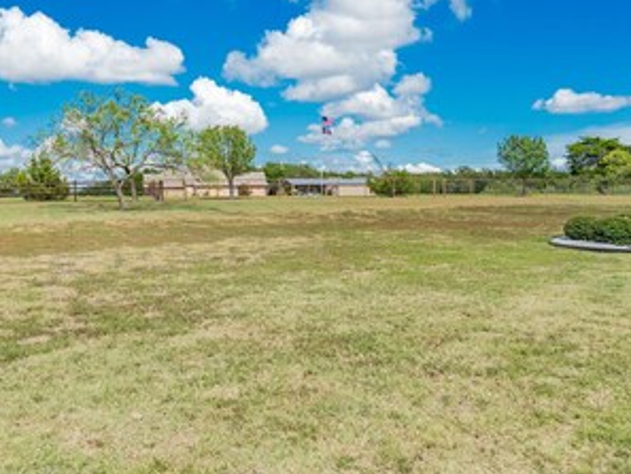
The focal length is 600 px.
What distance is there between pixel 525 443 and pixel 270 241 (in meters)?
13.4

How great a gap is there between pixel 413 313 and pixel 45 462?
4.92m

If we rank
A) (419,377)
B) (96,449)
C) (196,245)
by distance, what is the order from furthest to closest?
(196,245), (419,377), (96,449)

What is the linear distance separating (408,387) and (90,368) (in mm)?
2727

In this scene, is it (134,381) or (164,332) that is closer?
(134,381)

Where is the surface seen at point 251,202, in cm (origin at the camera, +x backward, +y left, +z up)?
(-4895, 546, 279)

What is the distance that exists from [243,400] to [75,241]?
46.7 feet

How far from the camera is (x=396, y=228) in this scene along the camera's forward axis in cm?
2169

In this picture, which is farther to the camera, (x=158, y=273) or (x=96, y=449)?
(x=158, y=273)

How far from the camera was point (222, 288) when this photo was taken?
923 cm

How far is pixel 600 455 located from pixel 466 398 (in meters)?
1.03

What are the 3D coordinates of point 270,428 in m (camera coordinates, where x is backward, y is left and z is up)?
(-3.99, 0.32, -1.26)

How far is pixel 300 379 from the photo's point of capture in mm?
5019

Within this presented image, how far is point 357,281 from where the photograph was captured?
32.5ft

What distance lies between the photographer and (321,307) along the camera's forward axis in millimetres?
7870

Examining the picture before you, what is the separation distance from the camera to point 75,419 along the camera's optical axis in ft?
13.2

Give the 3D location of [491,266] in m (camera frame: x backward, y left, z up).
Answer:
(-11.59, -3.15, -0.54)

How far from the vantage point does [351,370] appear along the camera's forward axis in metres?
5.27

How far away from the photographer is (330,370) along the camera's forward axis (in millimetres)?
5257

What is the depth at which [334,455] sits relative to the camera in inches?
144

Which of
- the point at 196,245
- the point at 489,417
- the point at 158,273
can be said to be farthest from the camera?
the point at 196,245

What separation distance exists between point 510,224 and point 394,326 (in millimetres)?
18445

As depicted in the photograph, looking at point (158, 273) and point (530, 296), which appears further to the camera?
point (158, 273)
